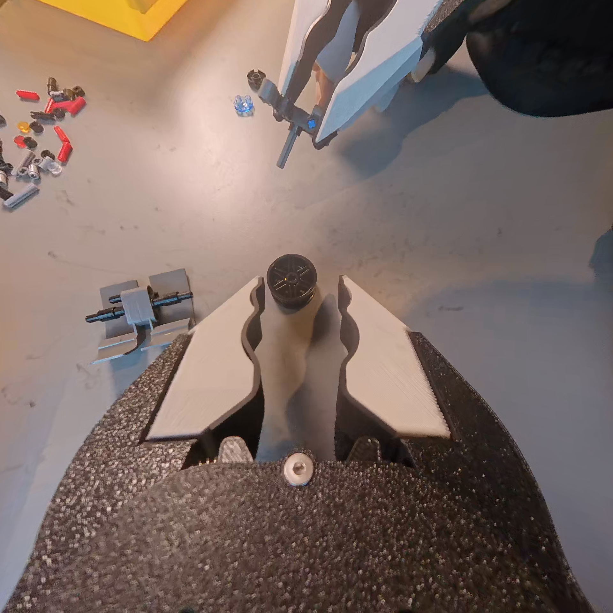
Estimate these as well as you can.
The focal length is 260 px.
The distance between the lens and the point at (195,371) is 79mm.
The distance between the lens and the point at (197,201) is 192mm.
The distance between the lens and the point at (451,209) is 191mm.
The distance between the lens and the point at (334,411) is 154mm.
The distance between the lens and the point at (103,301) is 167mm.
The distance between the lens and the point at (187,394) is 72mm.
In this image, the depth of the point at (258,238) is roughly 184mm.
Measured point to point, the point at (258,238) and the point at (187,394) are 134mm apart.
